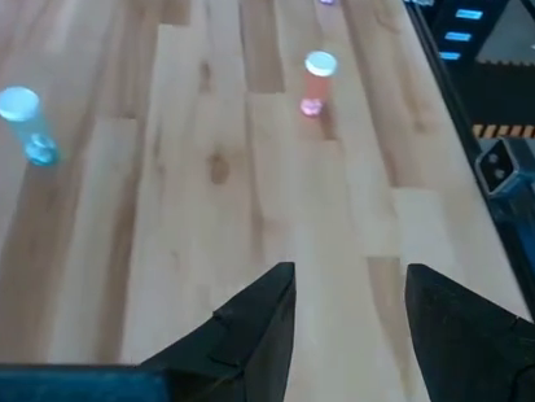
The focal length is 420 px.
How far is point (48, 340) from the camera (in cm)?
27.4
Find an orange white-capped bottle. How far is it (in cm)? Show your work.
Pixel: (321, 62)
Endpoints: (315, 115), (322, 51)
Apparent size = sqrt((322 - 315)^2 + (115 - 51)^2) = 64 px
Real size: about 6.4 cm
Depth = focal length * real size / apparent size = 420 * 6.4 / 64 = 42.0 cm
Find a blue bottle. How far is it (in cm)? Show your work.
Pixel: (16, 103)
Endpoints: (7, 88), (55, 161)
Apparent size = sqrt((55 - 7)^2 + (161 - 88)^2) = 87 px
Real size: about 6.4 cm
Depth = focal length * real size / apparent size = 420 * 6.4 / 87 = 30.9 cm
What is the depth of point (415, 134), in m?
0.444
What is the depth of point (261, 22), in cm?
49.7
